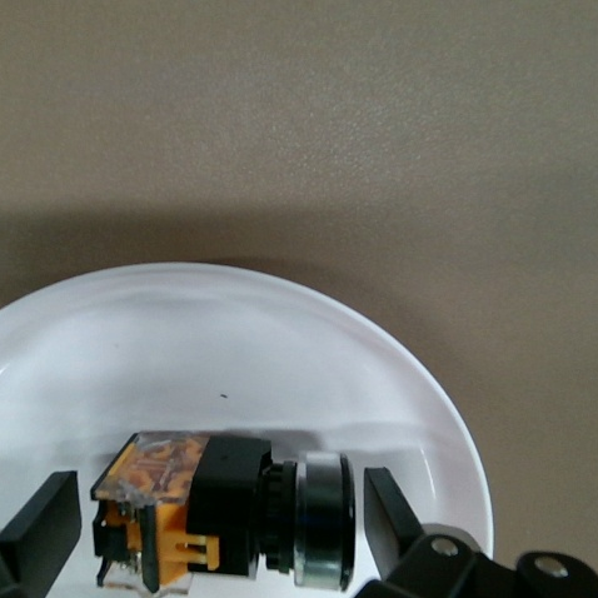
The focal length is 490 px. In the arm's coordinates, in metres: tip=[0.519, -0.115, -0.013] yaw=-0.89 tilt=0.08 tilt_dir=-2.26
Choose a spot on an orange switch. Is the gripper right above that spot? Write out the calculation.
Orange switch: pixel (214, 506)
Where the gripper would land: (221, 478)
Offset right in the picture ≈ 0.000 m
Offset up in the picture ≈ 0.017 m, ignoring height (the point only appears below the landing spot because of the viewpoint)
Picture right, in the arm's axes = (cos(yaw), sin(yaw)) = (cos(-0.89), sin(-0.89)) = (0.629, -0.777)
Picture up, in the arm's axes = (-sin(yaw), cos(yaw)) = (0.777, 0.629)
Move = offset right × picture right + offset up × picture up = 0.000 × (0.629, -0.777) + 0.017 × (0.777, 0.629) = (0.013, 0.011) m
New position = tip + move = (0.519, -0.115) + (0.013, 0.011) = (0.532, -0.104) m
Distance to move = √(0.013² + 0.011²) = 0.017 m
Lined up (within 0.02 m)? 0.017 < 0.02, so yes
